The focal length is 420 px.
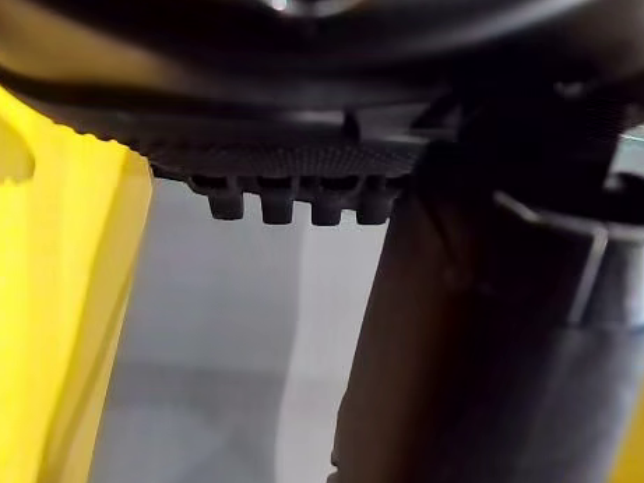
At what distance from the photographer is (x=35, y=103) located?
2.34 inches

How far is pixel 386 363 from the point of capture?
0.061 metres

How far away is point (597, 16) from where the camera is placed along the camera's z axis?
5.1cm

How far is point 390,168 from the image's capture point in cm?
7.2

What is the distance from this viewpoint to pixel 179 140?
6.8cm

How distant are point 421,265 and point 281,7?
0.114 ft

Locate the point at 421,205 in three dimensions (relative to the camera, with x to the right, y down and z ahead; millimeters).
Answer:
(14, -5, 59)

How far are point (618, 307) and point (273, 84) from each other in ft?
0.151

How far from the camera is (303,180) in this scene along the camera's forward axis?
0.305ft

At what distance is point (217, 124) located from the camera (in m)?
0.061

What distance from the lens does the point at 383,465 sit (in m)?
0.061

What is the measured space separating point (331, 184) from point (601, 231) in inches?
2.20

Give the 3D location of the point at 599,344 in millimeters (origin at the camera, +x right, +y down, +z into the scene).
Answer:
(31, 12, 48)

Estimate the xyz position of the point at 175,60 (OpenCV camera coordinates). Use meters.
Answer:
(-0.017, -0.021, 0.051)

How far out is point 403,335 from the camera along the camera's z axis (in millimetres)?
58

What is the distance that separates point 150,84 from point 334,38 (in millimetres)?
24

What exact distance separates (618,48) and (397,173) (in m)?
0.033
